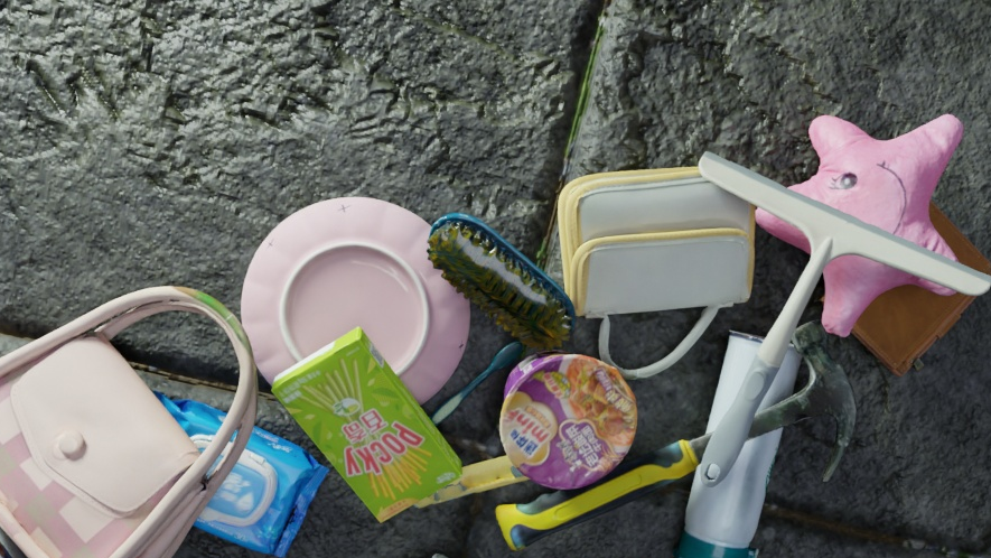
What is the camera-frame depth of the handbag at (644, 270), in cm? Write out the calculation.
Edges: (652, 169), (652, 377)
Actual span parallel to the image plane ~ 17.8 cm
Span in the image = 377 - 169 = 208 px
Focal length ~ 1030 px
Depth = focal length * actual span / span in the image = 1030 * 17.8 / 208 = 88.1 cm
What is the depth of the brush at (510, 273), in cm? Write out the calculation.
Edges: (432, 223), (568, 339)
Actual span parallel to the image plane ~ 14.8 cm
Span in the image = sqrt((568 - 432)**2 + (339 - 223)**2) = 179 px
Depth = focal length * actual span / span in the image = 1030 * 14.8 / 179 = 85.2 cm
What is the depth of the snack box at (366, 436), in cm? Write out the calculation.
Edges: (313, 352), (426, 498)
Actual span parallel to the image plane ~ 15.3 cm
Span in the image = sqrt((426 - 313)**2 + (498 - 352)**2) = 185 px
Depth = focal length * actual span / span in the image = 1030 * 15.3 / 185 = 85.2 cm
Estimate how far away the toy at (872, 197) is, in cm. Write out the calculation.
Edges: (841, 118), (841, 337)
Actual span parallel to the image plane ~ 18.7 cm
Span in the image = 337 - 118 = 219 px
Depth = focal length * actual span / span in the image = 1030 * 18.7 / 219 = 87.9 cm
